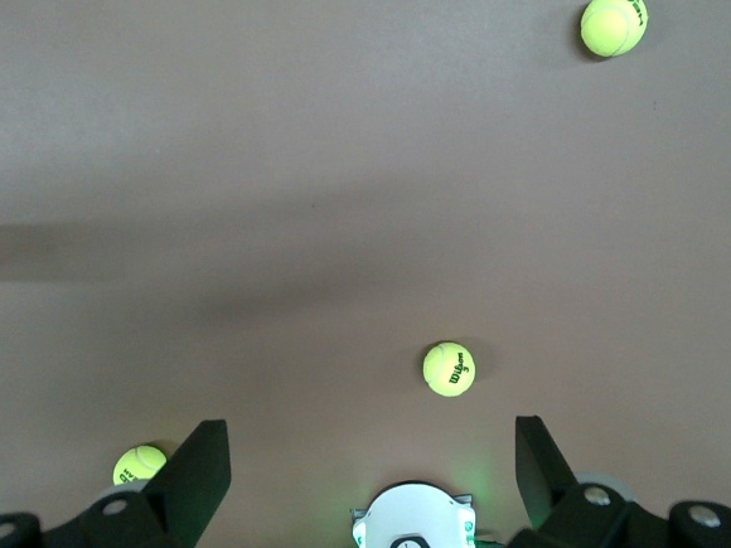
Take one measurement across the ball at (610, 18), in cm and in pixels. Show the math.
Actual size ≈ 6.5 cm
Edge pixels: (592, 0), (636, 44)
Apparent size = √((636 − 592)² + (44 − 0)²) = 62 px
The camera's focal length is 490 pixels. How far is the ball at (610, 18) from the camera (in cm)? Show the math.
Distance = focal length × actual size ÷ apparent size = 490 × 6.5 ÷ 62 = 51.4 cm
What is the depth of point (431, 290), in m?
0.65
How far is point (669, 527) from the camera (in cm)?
9.9
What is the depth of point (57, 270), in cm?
63.4
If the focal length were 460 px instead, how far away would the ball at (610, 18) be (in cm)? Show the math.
Distance = focal length × actual size ÷ apparent size = 460 × 6.5 ÷ 62 = 48.2 cm
